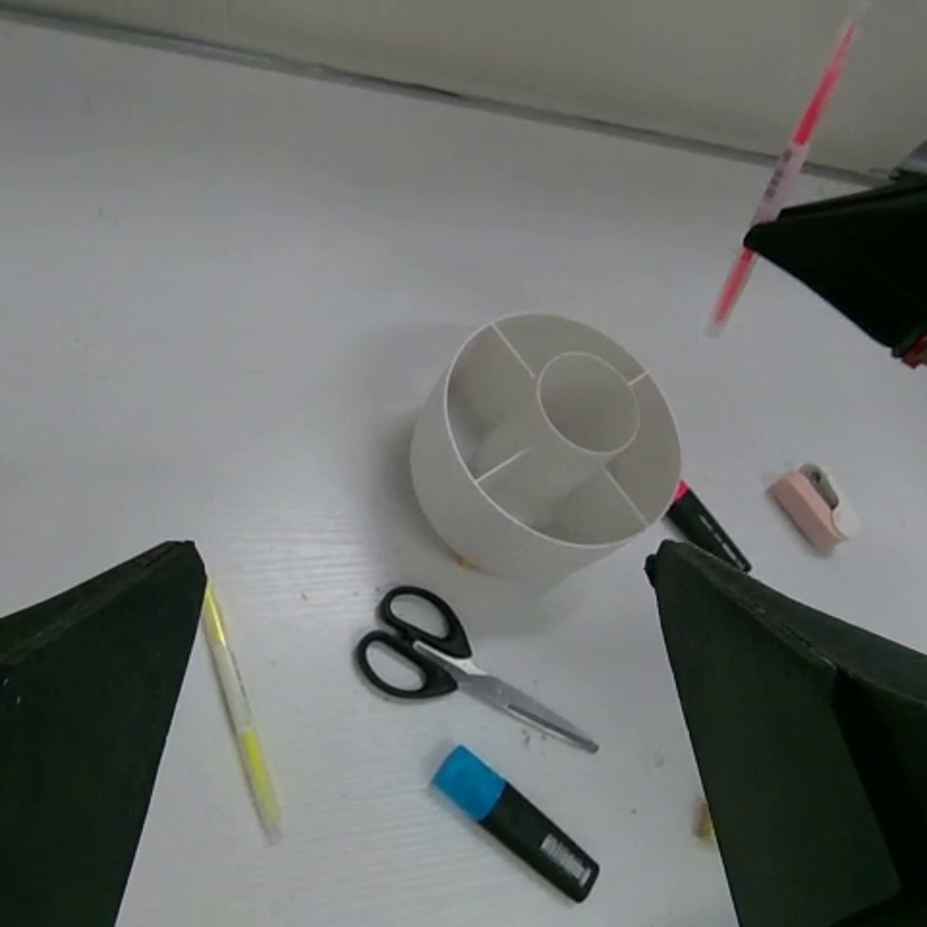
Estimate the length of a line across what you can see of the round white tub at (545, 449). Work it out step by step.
True size ≈ 15.9 cm
Opposite edges: (425, 518), (647, 374)
Size in pixels = √((647 - 425)² + (518 - 374)²) = 265 px
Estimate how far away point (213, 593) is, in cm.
41.5
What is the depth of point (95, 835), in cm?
10.6
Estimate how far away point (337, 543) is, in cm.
45.1
